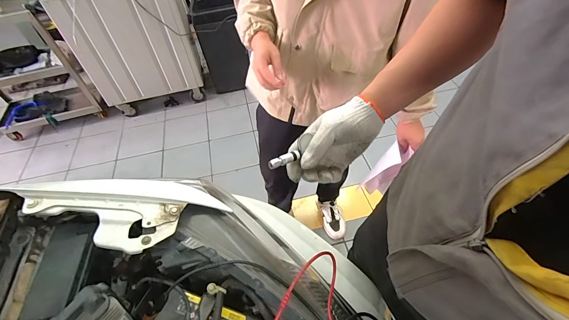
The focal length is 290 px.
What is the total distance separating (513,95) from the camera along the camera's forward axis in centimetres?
19.5

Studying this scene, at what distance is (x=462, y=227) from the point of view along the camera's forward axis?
25.7cm

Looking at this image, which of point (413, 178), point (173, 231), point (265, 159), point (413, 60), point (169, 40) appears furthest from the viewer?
point (169, 40)

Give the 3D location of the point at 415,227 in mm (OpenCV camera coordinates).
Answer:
(144, 74, 320)

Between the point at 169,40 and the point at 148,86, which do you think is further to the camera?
the point at 148,86

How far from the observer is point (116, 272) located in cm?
68.8

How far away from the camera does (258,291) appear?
0.512 meters

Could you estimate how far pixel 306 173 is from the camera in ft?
1.392

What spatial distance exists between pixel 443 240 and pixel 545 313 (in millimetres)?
110

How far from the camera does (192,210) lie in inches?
23.80

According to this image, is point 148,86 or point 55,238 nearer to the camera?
point 55,238

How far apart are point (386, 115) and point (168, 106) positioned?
2359 mm

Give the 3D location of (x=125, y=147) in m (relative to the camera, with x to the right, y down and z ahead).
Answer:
(-1.144, -0.089, 2.090)

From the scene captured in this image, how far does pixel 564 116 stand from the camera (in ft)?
0.539

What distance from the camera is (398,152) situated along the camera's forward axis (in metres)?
0.881

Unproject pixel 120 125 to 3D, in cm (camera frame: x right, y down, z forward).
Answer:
(-130.0, -27.1, 231.3)

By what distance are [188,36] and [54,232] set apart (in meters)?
1.718

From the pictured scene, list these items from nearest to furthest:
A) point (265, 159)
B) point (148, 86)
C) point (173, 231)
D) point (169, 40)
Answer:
point (173, 231)
point (265, 159)
point (169, 40)
point (148, 86)

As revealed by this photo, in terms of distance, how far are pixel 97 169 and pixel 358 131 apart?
2102mm

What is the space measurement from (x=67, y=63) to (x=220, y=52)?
113.3cm

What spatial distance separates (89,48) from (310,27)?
1.834m

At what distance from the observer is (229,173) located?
179.9 centimetres

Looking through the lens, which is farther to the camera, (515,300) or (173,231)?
(173,231)
